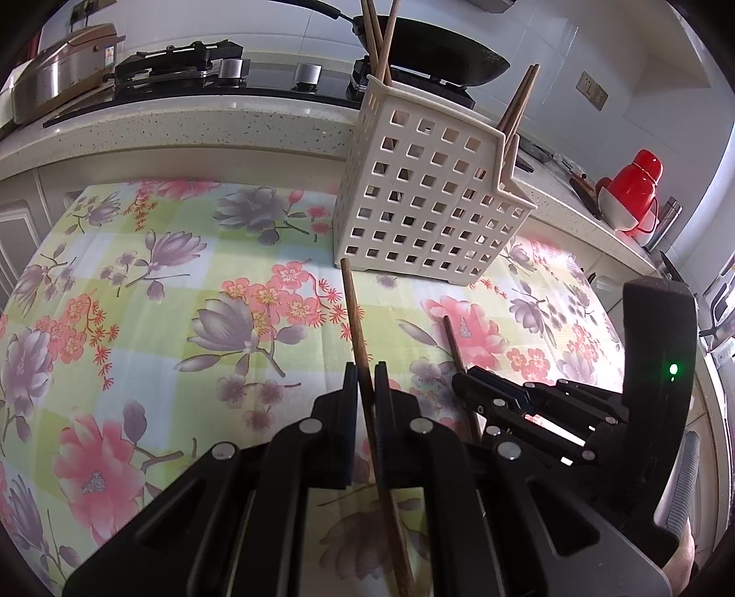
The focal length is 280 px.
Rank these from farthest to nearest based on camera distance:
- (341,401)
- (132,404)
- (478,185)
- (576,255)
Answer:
(576,255)
(478,185)
(132,404)
(341,401)

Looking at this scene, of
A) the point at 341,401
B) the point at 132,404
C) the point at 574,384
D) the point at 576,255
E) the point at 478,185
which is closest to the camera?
the point at 341,401

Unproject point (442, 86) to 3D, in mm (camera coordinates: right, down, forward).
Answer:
(131, -372, 370)

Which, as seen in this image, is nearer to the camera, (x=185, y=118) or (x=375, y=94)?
(x=375, y=94)

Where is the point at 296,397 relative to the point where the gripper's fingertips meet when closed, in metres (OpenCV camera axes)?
(-0.041, 0.021, 0.027)

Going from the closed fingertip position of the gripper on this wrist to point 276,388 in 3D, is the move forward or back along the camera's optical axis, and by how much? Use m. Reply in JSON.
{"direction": "forward", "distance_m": 0.027}

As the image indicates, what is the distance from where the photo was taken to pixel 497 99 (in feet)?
2.189

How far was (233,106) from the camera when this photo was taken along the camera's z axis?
196mm

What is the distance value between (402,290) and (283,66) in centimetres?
59.1

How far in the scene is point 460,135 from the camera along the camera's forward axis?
5.73 inches

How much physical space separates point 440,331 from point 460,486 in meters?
0.174

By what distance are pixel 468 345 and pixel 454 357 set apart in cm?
2.2

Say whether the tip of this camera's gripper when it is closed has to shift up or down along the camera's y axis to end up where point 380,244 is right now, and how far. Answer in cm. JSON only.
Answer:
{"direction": "up", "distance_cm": 8.0}

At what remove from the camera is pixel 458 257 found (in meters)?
0.233

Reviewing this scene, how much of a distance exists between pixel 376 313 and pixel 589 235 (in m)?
0.410

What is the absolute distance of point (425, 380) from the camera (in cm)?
19.0

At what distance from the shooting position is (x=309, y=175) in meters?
0.281

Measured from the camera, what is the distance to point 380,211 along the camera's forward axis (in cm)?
19.0

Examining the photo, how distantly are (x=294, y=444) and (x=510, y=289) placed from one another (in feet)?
0.972

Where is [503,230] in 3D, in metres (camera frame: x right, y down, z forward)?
(0.116, -0.060, 0.214)

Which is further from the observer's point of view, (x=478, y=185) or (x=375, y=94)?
(x=478, y=185)

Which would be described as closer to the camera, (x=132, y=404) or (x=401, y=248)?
(x=132, y=404)

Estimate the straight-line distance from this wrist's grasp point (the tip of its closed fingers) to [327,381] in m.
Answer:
0.048

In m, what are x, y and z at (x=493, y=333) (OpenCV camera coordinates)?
(0.117, 0.029, 0.241)

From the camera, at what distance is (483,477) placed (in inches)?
2.52

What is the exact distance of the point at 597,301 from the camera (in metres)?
0.374

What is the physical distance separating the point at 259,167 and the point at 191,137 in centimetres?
8.5
